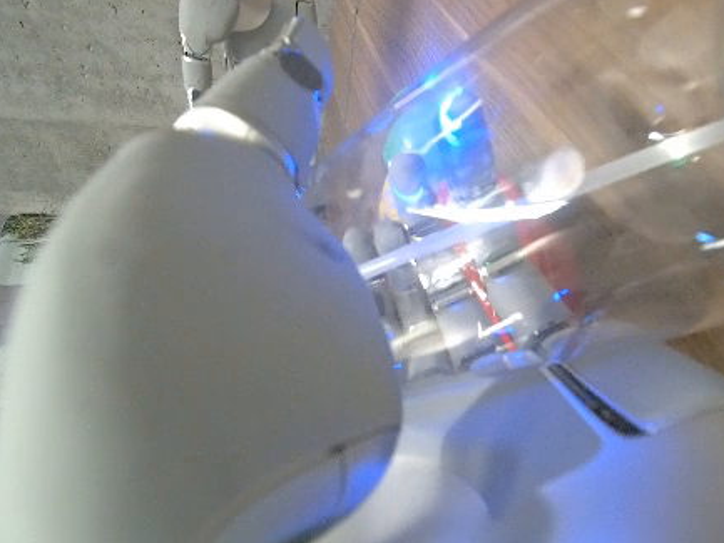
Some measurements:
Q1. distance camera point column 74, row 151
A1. It's about 98.5 cm away.

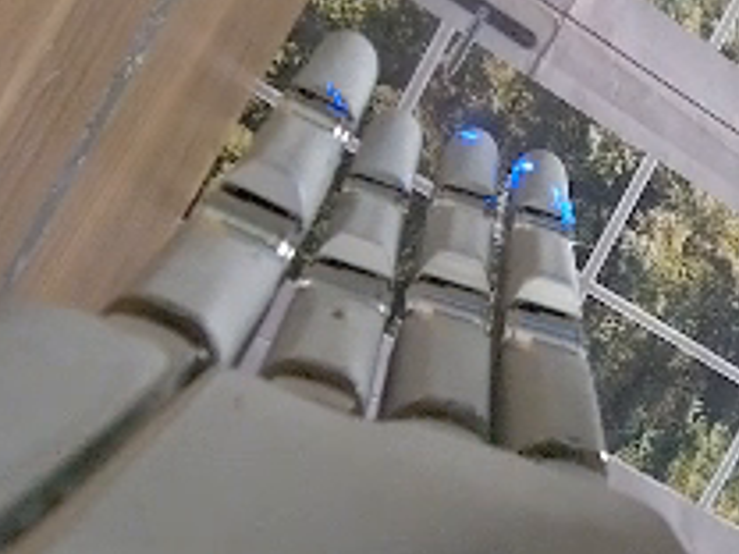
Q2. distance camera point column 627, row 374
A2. It's about 68.2 cm away.

